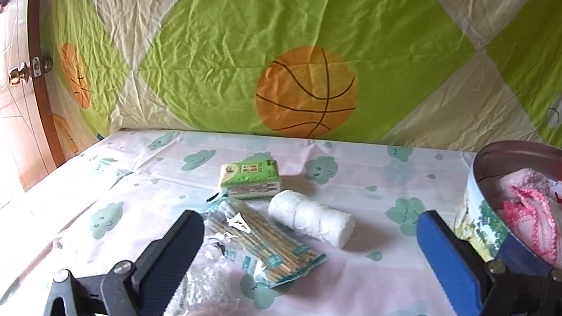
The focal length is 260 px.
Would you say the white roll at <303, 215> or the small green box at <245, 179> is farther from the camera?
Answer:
The small green box.
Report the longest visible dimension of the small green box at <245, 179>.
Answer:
Roughly 6.8 cm.
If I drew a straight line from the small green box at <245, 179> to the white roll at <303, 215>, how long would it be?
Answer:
Roughly 8.6 cm.
